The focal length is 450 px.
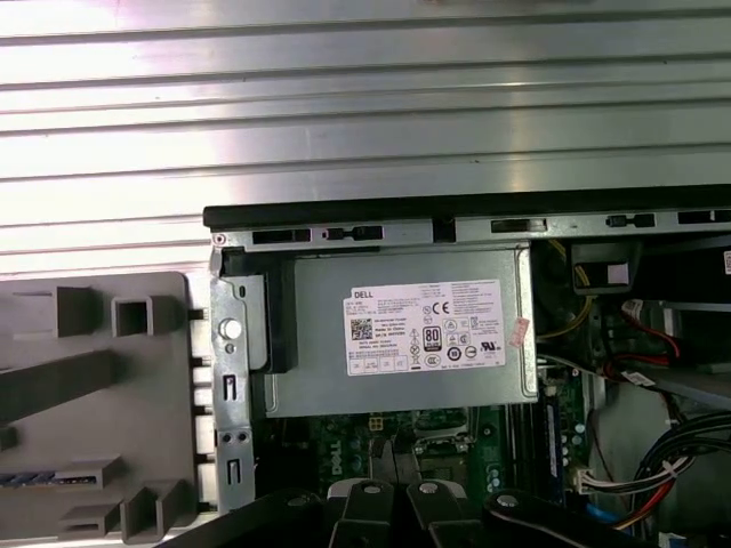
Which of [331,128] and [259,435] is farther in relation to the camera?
[331,128]

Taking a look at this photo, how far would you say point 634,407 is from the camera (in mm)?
376

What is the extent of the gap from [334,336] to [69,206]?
29.6 cm

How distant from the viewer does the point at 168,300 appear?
360 mm

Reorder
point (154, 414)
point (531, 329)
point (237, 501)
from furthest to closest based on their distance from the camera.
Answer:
1. point (154, 414)
2. point (531, 329)
3. point (237, 501)

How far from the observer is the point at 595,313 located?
36.7 cm

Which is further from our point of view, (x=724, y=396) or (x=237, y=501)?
(x=724, y=396)

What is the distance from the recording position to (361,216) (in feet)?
0.692

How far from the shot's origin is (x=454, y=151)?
0.384 meters

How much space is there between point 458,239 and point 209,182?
249 millimetres

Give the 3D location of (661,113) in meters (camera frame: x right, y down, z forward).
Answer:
(0.258, -0.144, 0.387)

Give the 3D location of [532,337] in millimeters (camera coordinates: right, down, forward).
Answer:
(83, 28, 222)

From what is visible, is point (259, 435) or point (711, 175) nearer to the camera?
point (259, 435)

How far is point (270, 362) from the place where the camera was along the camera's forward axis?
0.685ft

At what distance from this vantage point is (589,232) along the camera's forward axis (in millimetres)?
215

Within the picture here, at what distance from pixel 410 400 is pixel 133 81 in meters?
0.354

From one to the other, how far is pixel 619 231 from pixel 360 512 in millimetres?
186

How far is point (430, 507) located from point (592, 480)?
0.296m

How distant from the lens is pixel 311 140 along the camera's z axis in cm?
38.2

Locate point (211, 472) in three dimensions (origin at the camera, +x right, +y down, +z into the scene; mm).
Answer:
(-126, 159, 372)

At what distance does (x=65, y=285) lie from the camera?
37.1 cm

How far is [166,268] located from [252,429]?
0.720 ft

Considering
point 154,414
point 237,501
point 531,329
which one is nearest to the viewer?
point 237,501
